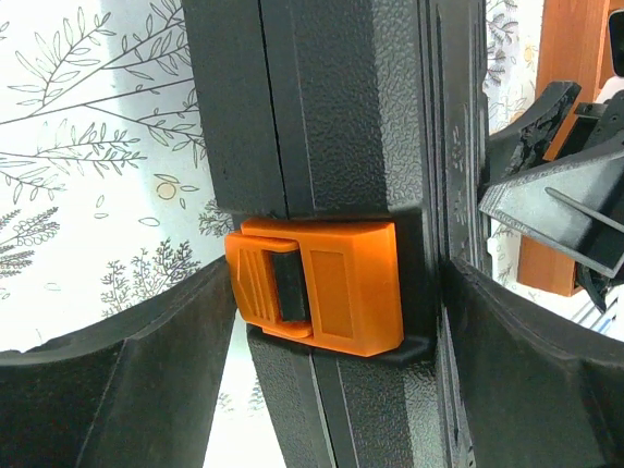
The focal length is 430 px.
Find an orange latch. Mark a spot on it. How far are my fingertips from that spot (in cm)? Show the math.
Where the fingertips would meet: at (340, 265), depth ≈ 14.9 cm
Orange latch: at (350, 258), depth ≈ 10.8 cm
Forward = object depth - fingertip depth = 10.8 - 14.9 = -4.1 cm
Right of the fingertips ≈ 0.3 cm
Down from the fingertips ≈ -0.7 cm
Total distance = √(forward² + right² + down²) = √((-4.1)² + 0.3² + (-0.7)²) = 4.2 cm
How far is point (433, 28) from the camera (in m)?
0.116
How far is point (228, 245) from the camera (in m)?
0.130
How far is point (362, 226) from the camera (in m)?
0.111
